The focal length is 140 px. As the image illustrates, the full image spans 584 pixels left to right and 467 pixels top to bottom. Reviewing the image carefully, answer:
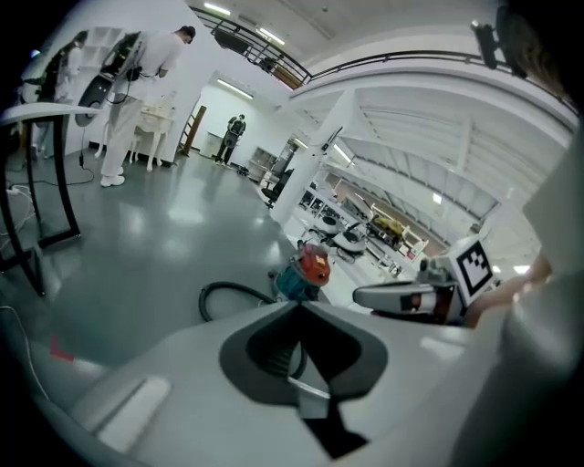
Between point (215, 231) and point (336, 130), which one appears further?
point (336, 130)

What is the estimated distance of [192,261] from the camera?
82.6cm

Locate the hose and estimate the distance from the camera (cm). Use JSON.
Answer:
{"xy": [224, 285], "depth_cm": 81.6}

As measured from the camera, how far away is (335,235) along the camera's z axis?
1.574 m

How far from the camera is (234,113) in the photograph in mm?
3617

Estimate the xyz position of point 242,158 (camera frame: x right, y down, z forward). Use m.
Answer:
(-2.030, -2.919, 4.723)

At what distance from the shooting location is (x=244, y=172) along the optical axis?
417.6 centimetres

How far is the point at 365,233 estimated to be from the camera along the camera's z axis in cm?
114.7

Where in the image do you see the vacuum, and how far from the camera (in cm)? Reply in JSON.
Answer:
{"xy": [313, 264], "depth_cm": 83.0}

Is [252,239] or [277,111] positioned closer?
[252,239]

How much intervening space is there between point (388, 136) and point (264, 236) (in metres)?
3.383

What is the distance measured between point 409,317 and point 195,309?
883 mm

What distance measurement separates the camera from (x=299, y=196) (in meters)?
2.074

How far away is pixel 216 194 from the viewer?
192.0 centimetres

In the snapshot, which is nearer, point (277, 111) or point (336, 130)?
point (336, 130)

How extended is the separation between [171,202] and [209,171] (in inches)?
79.32

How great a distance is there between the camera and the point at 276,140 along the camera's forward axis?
4977 millimetres

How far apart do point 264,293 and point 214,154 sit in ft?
16.030

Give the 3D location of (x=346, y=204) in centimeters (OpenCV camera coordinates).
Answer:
(64.2, -36.4, 164.2)
